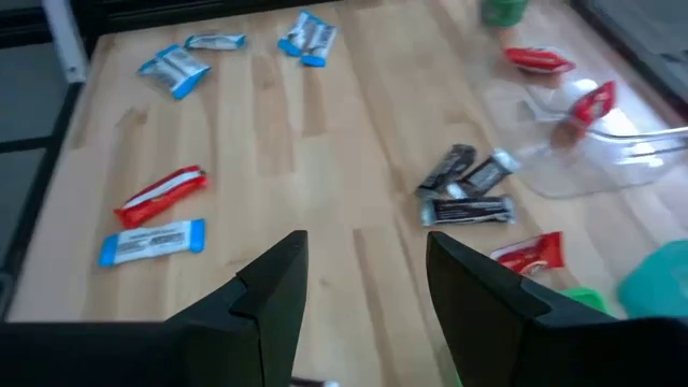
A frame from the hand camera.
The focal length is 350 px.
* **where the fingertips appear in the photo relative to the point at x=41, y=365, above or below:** above
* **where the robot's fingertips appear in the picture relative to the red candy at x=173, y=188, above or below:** below
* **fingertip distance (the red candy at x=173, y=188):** 31.3 cm
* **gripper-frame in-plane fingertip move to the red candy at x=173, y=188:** 18.6 cm to the left, 6.8 cm down
